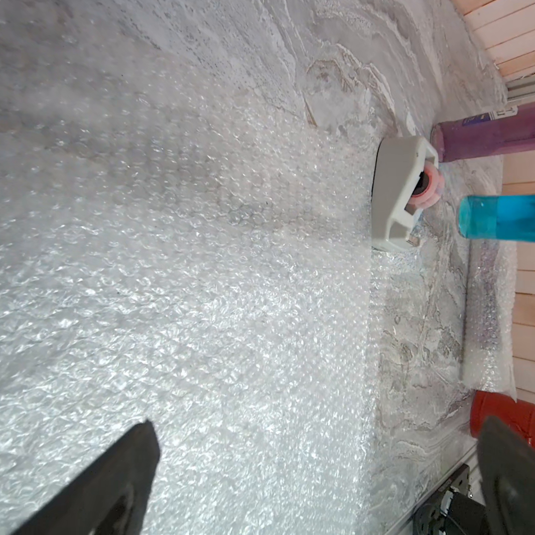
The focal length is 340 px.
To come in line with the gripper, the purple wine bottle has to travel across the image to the left.
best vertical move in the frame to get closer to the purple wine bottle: up
